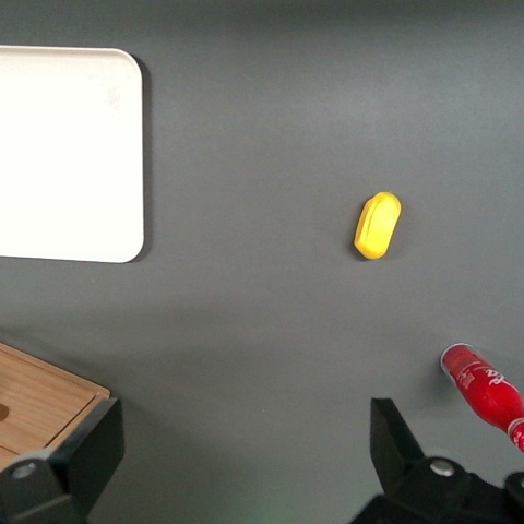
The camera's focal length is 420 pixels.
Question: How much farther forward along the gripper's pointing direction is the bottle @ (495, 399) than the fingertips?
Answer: 275 mm

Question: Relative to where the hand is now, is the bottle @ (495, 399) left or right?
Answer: right

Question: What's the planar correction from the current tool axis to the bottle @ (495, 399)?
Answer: 249 mm right and 127 mm down

